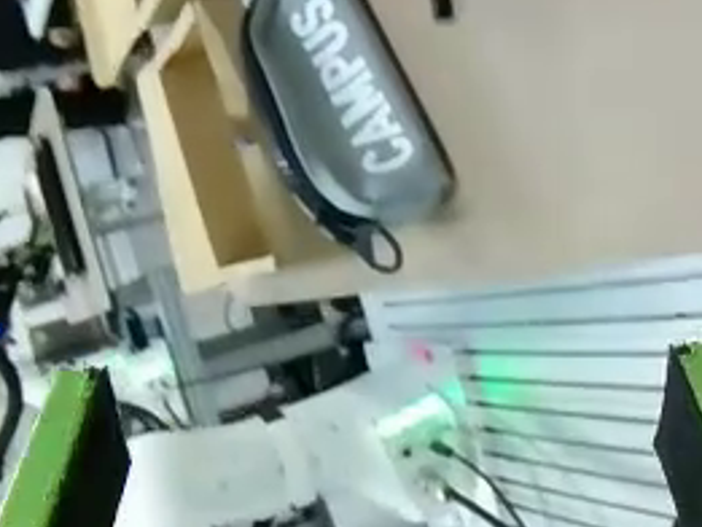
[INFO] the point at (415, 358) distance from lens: 1150mm.
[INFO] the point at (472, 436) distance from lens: 1076mm.
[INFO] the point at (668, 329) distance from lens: 729mm.
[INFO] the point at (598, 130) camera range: 511mm.
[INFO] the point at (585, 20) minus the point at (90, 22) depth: -623mm.
